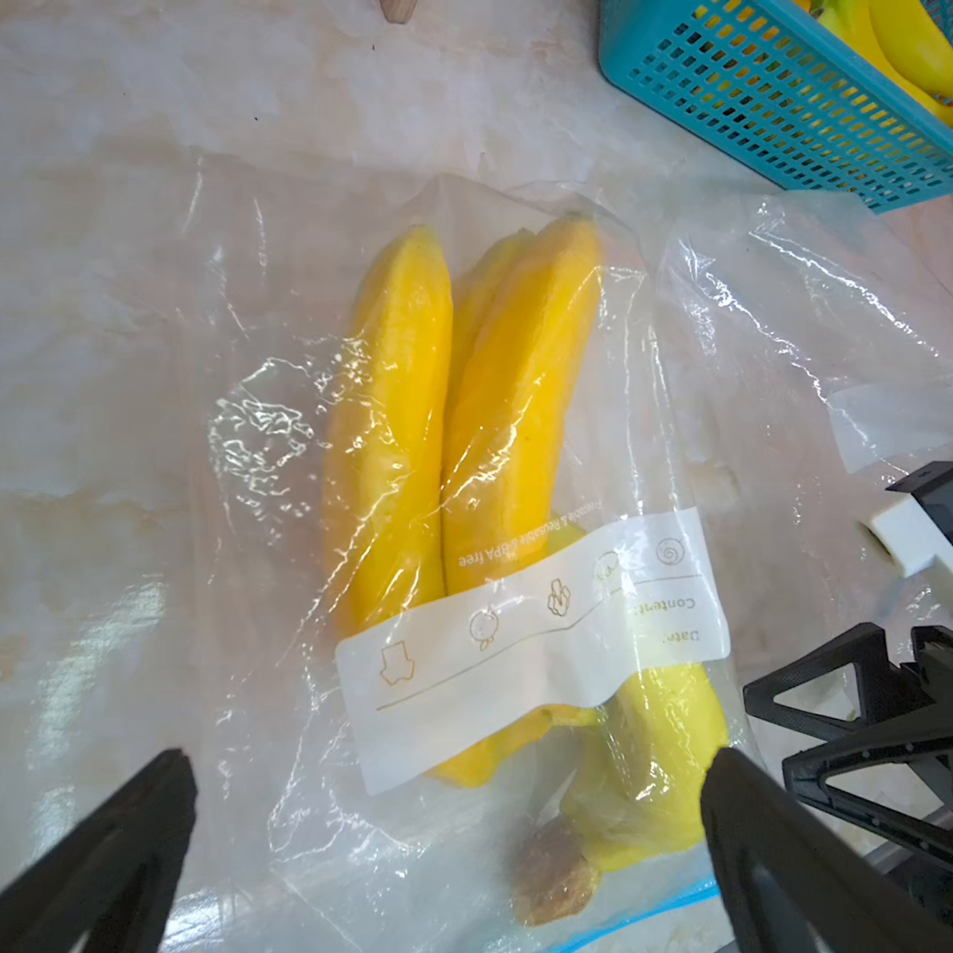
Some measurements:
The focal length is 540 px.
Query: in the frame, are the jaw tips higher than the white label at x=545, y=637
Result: nope
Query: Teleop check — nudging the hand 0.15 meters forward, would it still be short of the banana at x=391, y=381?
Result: nope
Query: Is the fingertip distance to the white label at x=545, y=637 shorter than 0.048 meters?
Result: nope
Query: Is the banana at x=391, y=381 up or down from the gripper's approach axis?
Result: up
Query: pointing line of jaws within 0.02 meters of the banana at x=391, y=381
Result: nope
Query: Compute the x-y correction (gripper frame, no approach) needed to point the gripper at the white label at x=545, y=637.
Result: 0.028 meters right and 0.029 meters down
